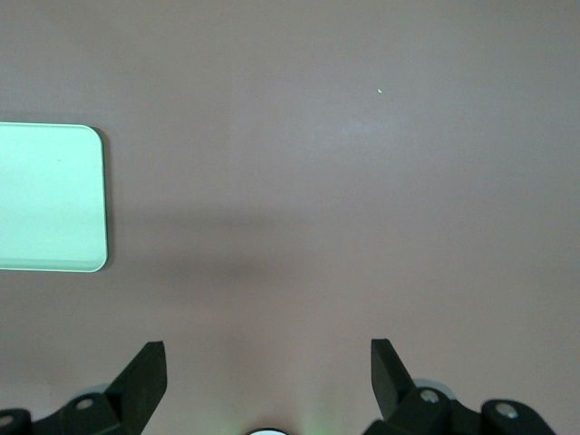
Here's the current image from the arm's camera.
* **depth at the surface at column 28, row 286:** 662 mm
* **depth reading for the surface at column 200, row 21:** 575 mm
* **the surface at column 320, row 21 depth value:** 573 mm
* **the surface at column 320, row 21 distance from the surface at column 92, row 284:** 624 mm
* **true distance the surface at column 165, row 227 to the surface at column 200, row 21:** 356 mm
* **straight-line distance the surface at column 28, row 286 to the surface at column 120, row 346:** 207 mm
